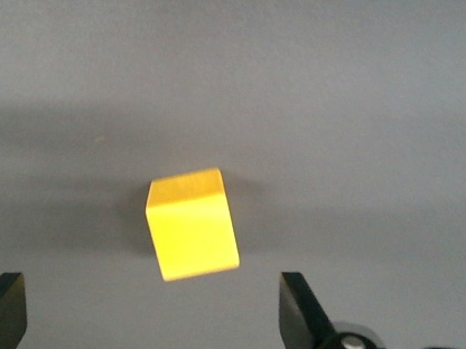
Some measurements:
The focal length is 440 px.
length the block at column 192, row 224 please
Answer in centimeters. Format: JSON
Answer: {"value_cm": 7.0}
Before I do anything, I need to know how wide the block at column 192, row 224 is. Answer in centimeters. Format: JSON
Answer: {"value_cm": 4.9}
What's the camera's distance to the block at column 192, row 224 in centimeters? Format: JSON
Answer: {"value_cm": 25.7}
